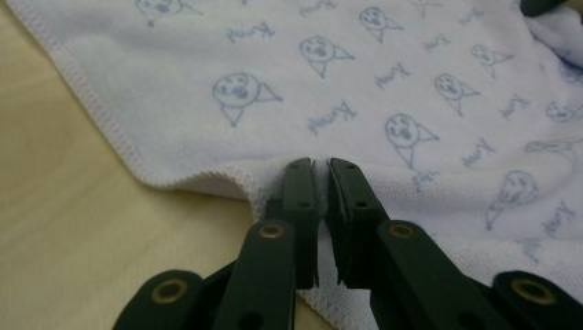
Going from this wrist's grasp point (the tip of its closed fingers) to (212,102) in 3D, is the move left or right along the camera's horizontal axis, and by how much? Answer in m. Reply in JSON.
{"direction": "left", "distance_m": 0.044}

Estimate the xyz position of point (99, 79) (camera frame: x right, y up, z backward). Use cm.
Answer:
(-8.0, 3.6, -12.4)

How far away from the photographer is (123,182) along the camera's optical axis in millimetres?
105

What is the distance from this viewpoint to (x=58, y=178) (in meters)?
0.116

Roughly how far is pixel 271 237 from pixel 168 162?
58mm

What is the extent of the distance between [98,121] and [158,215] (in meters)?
0.043

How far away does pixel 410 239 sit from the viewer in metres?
0.066

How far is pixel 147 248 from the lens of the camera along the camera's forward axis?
114 mm

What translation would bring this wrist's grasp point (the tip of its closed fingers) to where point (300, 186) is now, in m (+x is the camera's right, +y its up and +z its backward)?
(-0.007, 0.001, 0.025)

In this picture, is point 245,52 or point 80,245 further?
point 245,52

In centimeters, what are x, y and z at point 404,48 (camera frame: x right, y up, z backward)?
(7.6, 7.8, -20.0)

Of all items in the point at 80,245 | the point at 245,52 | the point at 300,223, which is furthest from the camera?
the point at 245,52

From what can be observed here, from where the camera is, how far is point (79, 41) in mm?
132

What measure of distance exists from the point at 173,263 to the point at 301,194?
0.064m

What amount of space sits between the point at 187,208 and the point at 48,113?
66 mm

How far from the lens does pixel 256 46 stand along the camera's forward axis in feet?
0.532

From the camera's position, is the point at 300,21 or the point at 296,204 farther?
the point at 300,21

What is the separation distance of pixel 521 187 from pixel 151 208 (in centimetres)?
16.7

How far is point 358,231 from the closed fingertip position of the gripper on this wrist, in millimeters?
40

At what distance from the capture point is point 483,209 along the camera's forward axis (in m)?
0.139

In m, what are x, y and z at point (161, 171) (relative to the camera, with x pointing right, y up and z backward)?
(-0.045, -0.002, -0.103)

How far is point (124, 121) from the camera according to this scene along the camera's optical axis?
11.3 cm

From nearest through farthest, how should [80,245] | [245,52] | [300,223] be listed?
[300,223] < [80,245] < [245,52]

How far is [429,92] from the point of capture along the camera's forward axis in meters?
0.186

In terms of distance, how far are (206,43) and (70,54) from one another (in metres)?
0.059

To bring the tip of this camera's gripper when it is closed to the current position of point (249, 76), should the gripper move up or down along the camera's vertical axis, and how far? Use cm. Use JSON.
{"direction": "up", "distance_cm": 5.1}

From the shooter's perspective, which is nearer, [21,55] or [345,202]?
[345,202]
